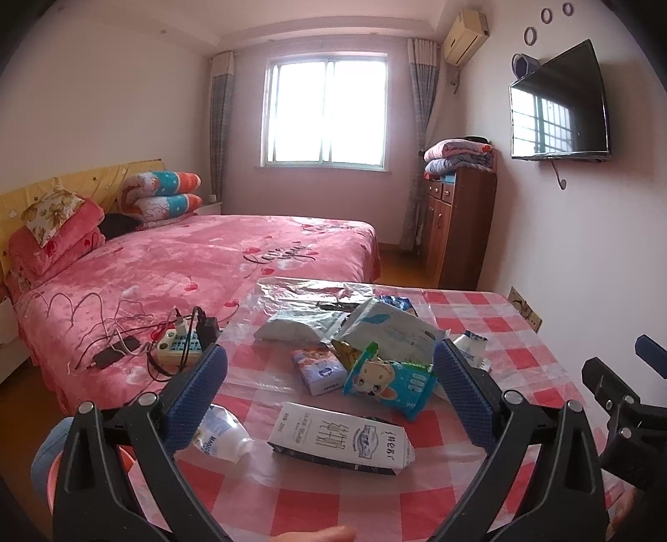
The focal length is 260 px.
3D distance between point [460, 193] and point [222, 110]:
2.72 m
point [517, 273]–point [341, 427] distance:
1.31 m
measured depth of point [276, 127]:
2.61 m
which nearer point [517, 273] or point [183, 96]:
Point [517, 273]
camera proximity point [341, 427] vs point [460, 193]:
Point [341, 427]
point [262, 350] distance from lens:
0.37 m
